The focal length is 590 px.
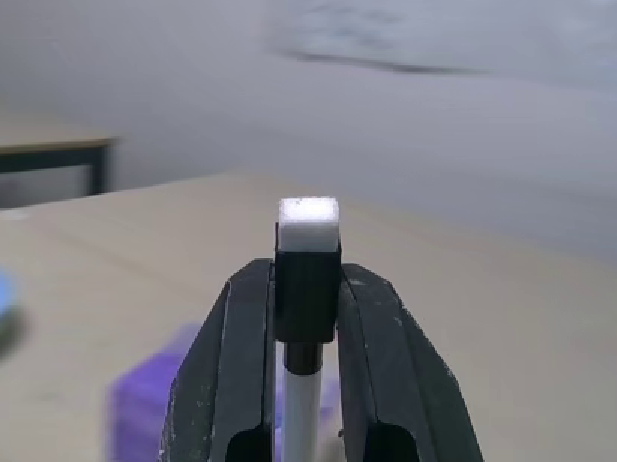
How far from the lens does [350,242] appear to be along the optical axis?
902 mm

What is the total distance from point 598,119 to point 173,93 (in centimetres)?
116.0

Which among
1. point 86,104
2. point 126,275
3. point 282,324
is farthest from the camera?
point 86,104

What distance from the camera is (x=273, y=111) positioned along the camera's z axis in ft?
5.40

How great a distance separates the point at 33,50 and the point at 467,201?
1.65 meters

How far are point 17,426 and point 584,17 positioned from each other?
1.29 m

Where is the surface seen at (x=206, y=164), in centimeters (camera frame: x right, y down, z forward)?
(-31.4, -20.6, 179.6)

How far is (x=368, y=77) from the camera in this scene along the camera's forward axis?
4.897 feet

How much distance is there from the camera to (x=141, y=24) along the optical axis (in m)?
1.83

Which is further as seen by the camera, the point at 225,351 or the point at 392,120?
the point at 392,120

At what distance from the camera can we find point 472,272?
83.7cm

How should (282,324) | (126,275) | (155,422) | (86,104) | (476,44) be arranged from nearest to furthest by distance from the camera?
(282,324) < (155,422) < (126,275) < (476,44) < (86,104)

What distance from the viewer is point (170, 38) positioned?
1.78m

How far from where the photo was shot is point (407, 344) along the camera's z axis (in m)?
0.10

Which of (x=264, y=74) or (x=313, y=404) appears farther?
(x=264, y=74)

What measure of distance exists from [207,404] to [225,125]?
1702 mm

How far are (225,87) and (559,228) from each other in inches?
37.62

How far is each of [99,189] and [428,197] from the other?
2.749 ft

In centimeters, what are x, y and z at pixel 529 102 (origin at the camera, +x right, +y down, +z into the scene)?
(47.1, -27.7, 133.2)

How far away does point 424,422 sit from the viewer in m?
0.08

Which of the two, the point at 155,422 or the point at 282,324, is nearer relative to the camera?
the point at 282,324

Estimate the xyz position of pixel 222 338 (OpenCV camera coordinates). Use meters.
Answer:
(-0.014, 0.017, 0.095)

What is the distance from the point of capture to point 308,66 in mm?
1568
